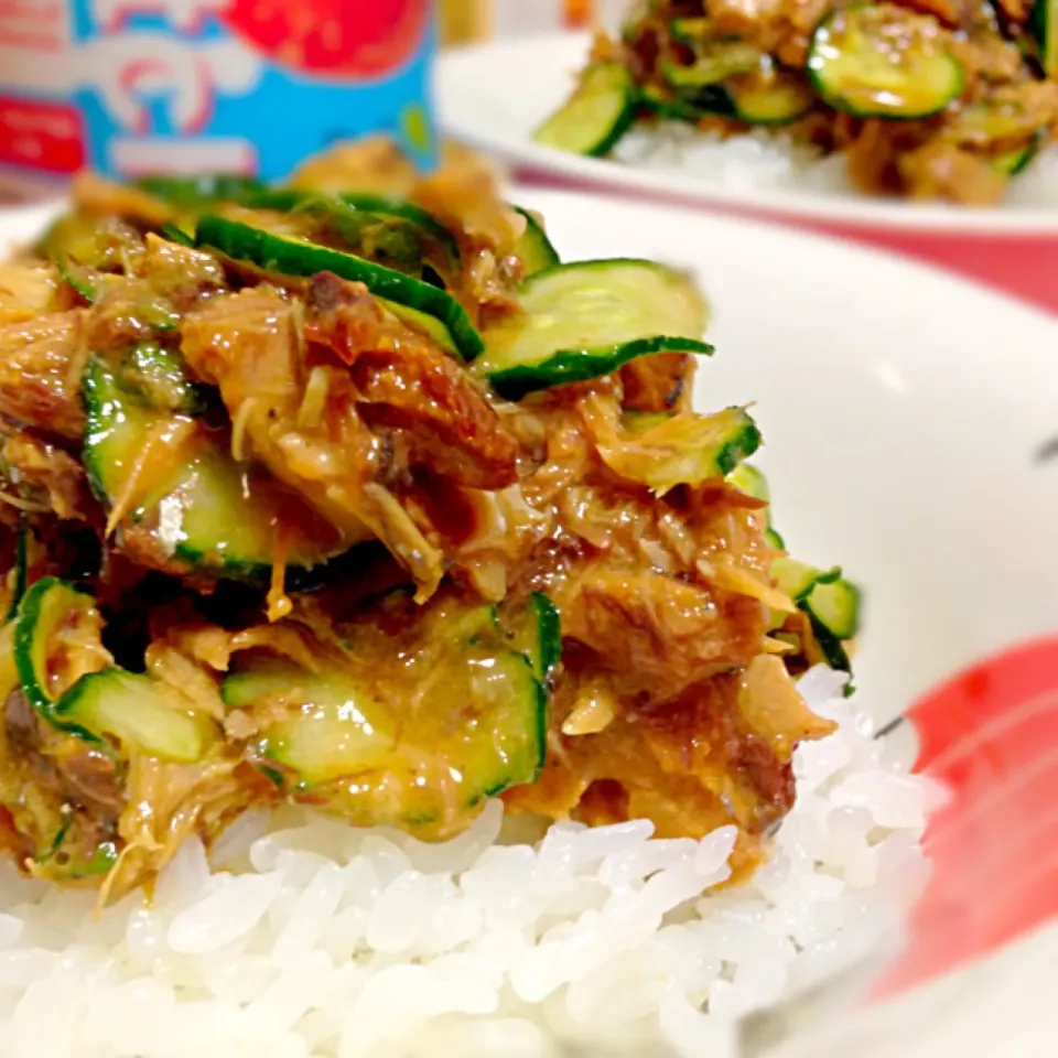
Query: What's the depth of the green cucumber skin near column 341, row 267 in this frame? Reply in plain English.
Result: 7.2 inches, roughly.
